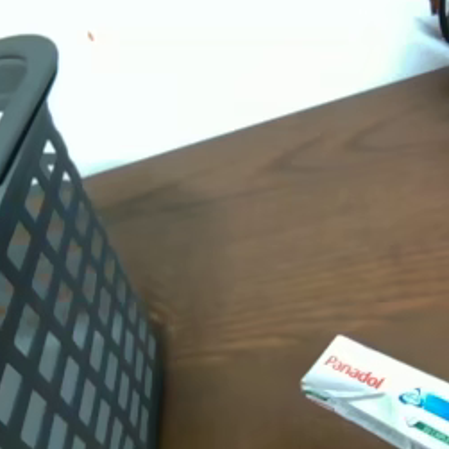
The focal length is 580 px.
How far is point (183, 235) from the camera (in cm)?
62.2
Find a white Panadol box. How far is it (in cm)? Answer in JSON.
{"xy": [426, 415], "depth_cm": 37.6}
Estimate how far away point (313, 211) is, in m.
0.584
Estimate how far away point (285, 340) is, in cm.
49.0
